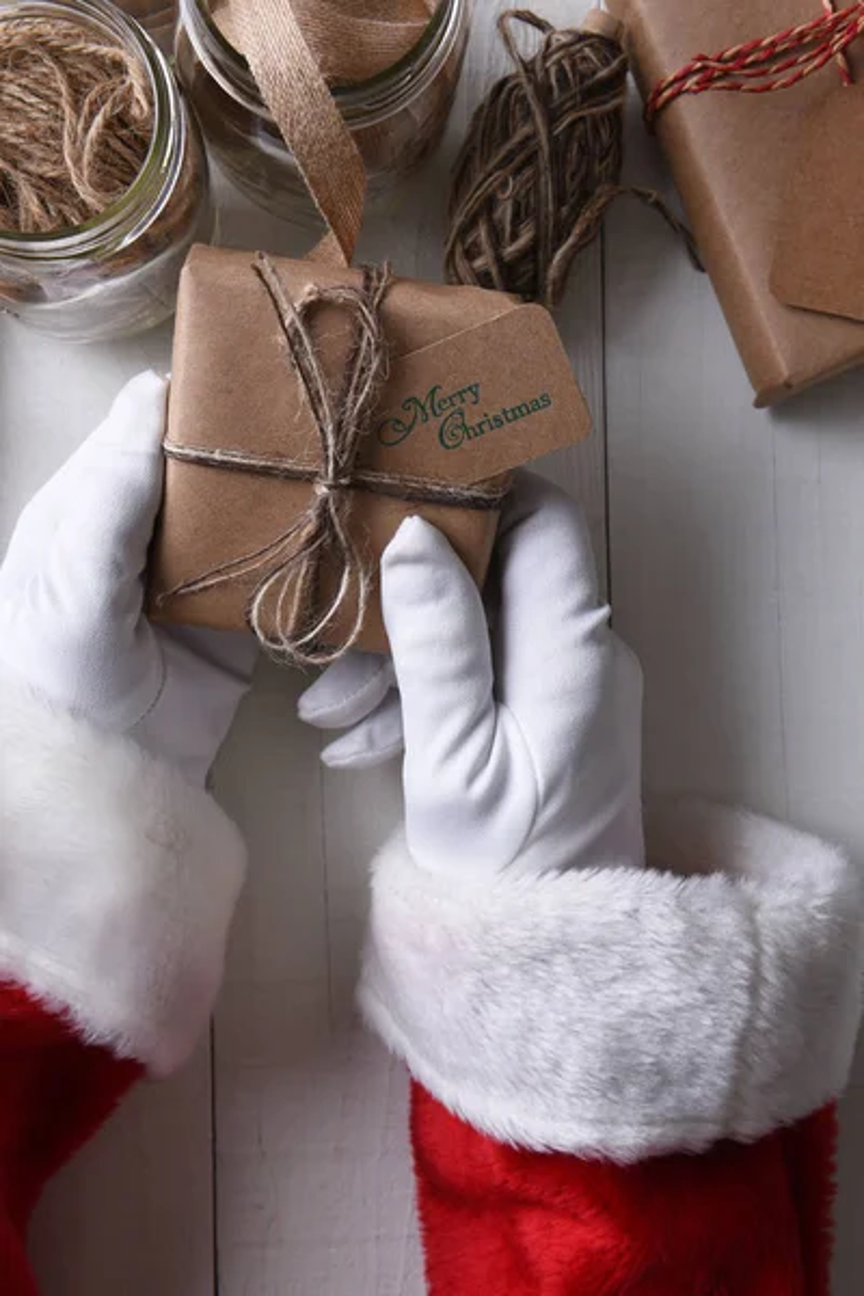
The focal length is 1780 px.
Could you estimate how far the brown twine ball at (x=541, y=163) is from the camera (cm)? about 64.5 cm
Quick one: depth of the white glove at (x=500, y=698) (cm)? about 65.1 cm
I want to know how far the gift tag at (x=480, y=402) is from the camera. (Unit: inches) about 23.2 in
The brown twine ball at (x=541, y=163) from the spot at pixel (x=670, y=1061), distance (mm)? about 320 mm
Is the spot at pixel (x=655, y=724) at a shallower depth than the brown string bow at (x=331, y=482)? no
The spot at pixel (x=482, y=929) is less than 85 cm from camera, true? yes
